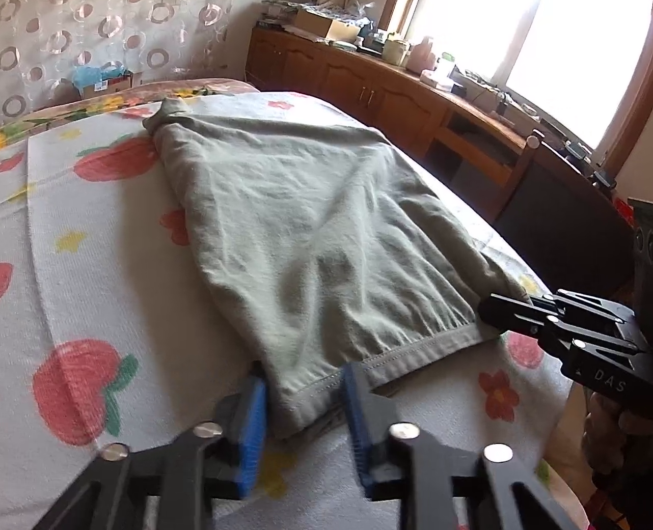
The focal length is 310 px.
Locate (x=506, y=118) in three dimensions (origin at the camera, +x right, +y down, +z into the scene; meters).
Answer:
(0.910, -0.761, 1.293)

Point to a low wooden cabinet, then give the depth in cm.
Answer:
[364, 85], 143.8 cm

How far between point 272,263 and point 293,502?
0.12 m

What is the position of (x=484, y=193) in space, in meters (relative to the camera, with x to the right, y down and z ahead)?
(0.813, -0.385, 1.470)

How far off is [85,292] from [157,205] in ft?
0.27

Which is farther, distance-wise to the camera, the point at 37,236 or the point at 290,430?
the point at 37,236

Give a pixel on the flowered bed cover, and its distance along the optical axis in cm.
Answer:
(59,259), 13.8 cm

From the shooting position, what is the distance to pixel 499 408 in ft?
0.52

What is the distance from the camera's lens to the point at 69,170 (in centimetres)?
19.4

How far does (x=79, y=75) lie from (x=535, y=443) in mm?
2220

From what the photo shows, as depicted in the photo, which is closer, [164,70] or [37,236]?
[37,236]

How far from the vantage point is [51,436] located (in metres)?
0.08

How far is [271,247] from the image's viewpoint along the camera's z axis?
0.570 feet

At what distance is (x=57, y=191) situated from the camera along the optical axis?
17.4 centimetres

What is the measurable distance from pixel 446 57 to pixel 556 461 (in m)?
1.86

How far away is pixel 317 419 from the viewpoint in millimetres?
125

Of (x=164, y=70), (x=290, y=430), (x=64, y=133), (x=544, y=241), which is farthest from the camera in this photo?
(x=164, y=70)

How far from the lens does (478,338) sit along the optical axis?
177 millimetres

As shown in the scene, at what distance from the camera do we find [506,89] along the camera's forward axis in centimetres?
134.2
